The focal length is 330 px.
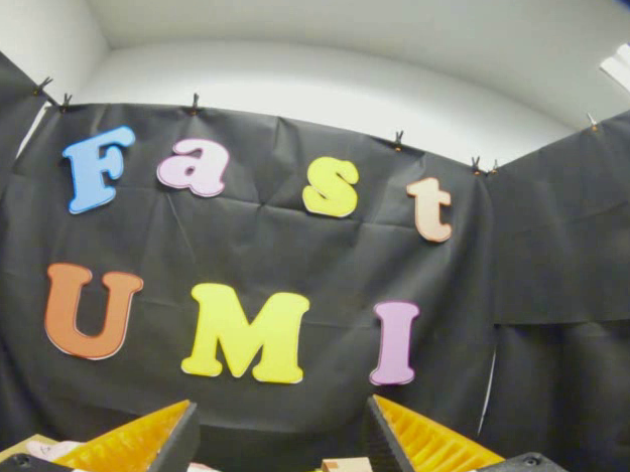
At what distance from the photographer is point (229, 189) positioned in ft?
3.321

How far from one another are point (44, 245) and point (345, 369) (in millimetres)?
1030

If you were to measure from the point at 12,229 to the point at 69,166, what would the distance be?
1.073ft

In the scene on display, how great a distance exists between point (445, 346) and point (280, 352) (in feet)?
1.892

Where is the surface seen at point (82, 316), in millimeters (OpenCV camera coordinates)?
(-655, 242, 717)

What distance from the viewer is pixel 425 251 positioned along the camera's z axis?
1.130 m

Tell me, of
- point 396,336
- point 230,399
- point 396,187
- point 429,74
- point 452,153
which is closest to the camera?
point 230,399

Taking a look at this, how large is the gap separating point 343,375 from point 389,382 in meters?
0.165

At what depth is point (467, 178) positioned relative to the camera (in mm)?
1351

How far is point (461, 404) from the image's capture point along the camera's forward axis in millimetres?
924

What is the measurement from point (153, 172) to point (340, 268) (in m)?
0.706

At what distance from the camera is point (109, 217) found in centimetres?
85.2

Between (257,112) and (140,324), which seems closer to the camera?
(140,324)

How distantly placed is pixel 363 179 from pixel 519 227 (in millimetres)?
677

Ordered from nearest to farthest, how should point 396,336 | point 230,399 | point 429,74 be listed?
point 230,399, point 396,336, point 429,74

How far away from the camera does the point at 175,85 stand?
141.1 cm

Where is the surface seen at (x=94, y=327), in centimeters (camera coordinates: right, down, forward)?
(-61.3, 27.7, 71.8)

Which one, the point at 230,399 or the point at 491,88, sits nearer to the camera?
the point at 230,399

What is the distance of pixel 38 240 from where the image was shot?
732 mm

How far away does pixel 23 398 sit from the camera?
54.7 centimetres

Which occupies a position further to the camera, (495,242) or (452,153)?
(452,153)

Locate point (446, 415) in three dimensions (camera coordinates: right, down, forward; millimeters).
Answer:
(482, 690, 898)

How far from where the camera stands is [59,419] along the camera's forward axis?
561 millimetres
